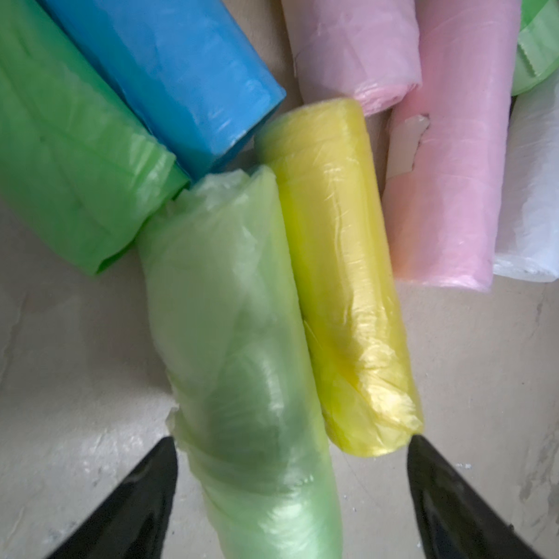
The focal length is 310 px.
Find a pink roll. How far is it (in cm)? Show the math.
Location: (450, 119)
Endpoints: (391, 133), (505, 146)
Apparent size = √((505 - 391)² + (146 - 133)²) = 115 px
Actual size ≈ 4.9 cm
Depth = focal length · actual size / apparent size = 310 · 4.9 / 115 = 13.2 cm
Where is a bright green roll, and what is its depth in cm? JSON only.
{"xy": [546, 39], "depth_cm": 15.9}
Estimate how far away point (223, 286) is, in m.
0.09
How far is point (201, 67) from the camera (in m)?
0.09
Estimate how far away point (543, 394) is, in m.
0.24
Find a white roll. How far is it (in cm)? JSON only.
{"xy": [558, 115], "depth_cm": 17.2}
